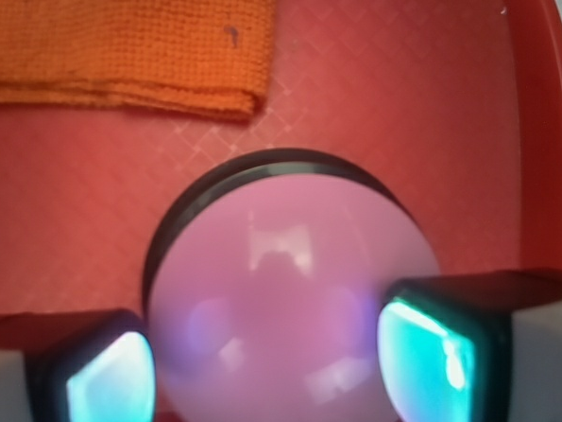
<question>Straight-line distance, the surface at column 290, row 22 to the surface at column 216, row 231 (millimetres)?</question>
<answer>76 mm</answer>
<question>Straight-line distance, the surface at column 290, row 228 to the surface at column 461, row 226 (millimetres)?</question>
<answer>74 mm</answer>
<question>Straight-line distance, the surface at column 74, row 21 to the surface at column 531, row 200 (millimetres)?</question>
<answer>160 mm</answer>
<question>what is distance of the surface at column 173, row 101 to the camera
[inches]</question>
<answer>3.5 in</answer>
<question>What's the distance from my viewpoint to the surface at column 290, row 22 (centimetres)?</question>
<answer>10.0 cm</answer>
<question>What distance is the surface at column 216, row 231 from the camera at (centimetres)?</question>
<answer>6.8 cm</answer>
